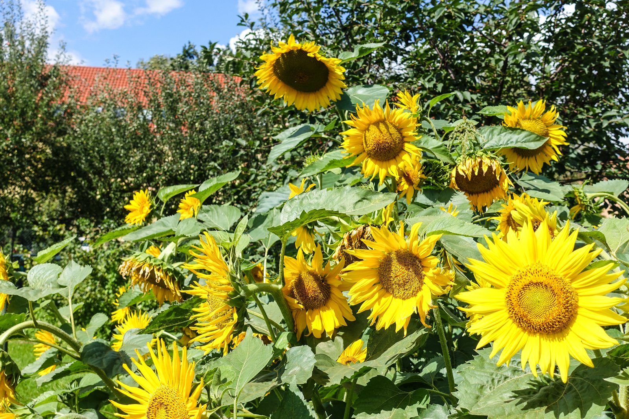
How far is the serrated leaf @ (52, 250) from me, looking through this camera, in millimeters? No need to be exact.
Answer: Roughly 1680 mm.
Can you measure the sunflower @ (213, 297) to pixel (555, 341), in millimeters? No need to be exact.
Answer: Roughly 584 mm.
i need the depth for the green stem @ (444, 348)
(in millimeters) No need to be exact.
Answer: Roughly 1199 mm.
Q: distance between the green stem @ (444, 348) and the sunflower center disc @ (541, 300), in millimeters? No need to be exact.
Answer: Roughly 233 mm.
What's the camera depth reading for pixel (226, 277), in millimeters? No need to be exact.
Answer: Roughly 1177 mm.
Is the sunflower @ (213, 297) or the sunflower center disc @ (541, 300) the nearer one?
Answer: The sunflower center disc.
